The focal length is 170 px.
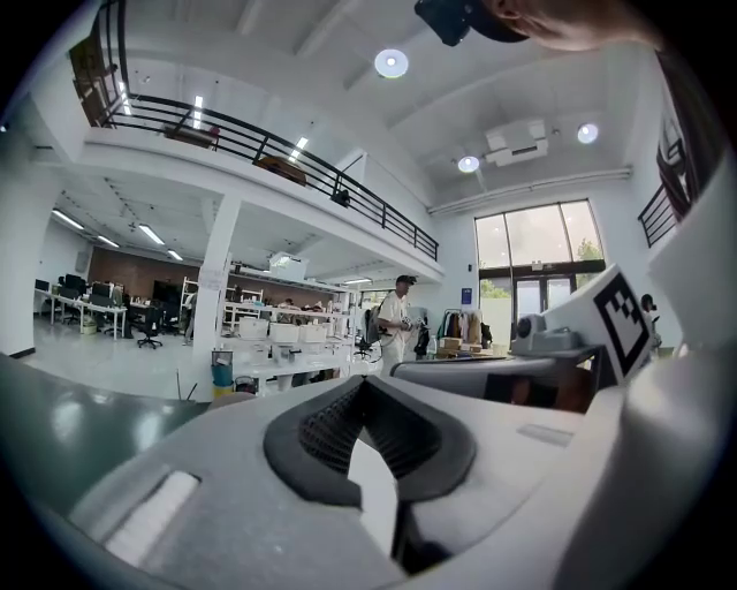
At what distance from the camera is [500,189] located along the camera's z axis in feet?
11.80

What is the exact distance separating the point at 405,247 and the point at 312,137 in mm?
3984

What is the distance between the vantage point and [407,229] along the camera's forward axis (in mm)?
4405

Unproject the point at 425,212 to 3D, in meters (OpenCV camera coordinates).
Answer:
(1.963, -2.622, 5.228)

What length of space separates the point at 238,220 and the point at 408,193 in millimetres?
4357

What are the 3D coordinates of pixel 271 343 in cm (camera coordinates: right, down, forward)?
(-115.0, 62.7, 193.8)

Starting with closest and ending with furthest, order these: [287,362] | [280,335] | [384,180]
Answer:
1. [280,335]
2. [287,362]
3. [384,180]

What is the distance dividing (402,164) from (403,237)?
2170 millimetres

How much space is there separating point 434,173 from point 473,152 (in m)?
1.38

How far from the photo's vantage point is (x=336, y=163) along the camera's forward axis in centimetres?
451.8

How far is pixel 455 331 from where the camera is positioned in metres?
4.18

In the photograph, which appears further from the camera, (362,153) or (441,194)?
(441,194)

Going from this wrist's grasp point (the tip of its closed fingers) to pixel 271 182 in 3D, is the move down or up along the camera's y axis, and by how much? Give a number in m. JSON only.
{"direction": "up", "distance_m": 1.420}

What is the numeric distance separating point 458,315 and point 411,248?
2194mm

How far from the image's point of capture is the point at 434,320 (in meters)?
4.95

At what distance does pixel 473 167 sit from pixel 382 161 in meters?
2.29

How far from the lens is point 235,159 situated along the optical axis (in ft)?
4.79

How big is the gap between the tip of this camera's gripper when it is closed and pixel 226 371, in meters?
2.04

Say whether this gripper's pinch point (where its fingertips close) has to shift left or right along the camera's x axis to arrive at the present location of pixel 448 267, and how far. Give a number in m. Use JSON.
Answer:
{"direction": "right", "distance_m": 2.536}

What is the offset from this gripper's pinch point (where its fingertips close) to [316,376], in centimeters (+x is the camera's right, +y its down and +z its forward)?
(-78.6, 126.9, 243.9)

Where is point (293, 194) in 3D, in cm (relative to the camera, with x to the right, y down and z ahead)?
(-94.0, -128.8, 200.1)

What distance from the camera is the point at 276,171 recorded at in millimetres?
2239

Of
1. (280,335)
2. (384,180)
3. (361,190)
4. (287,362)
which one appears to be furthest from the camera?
(384,180)

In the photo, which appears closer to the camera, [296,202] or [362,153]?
[296,202]

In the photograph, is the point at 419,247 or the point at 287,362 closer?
the point at 287,362

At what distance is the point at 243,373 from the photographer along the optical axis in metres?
1.73

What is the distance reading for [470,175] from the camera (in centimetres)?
438.5
